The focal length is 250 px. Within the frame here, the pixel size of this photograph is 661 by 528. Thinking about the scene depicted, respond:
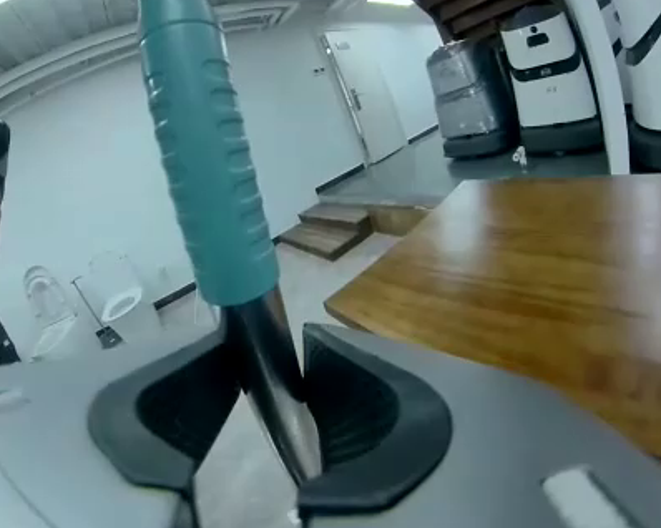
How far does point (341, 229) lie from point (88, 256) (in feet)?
7.97

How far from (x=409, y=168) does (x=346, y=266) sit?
1.42 m

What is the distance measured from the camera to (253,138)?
2.35m

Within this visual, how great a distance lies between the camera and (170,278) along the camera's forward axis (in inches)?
87.92

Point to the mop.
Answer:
[200,150]

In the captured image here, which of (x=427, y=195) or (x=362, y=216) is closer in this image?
(x=427, y=195)

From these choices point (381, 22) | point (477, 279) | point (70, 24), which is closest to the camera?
point (477, 279)

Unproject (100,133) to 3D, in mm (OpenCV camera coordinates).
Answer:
(-2079, -1091, 1460)

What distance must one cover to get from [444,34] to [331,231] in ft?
8.75

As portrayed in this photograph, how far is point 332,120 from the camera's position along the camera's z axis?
286.0 cm

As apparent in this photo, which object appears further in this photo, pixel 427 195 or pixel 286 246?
pixel 286 246

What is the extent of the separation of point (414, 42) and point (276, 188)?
3.83 meters

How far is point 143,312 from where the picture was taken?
65.79 inches

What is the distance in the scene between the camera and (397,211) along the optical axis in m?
1.93

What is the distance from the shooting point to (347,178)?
318.7 centimetres

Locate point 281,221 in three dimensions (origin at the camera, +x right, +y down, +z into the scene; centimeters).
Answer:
(-55.5, -47.7, 281.3)

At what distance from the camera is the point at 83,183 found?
59.22 inches

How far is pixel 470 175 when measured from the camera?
1832 mm
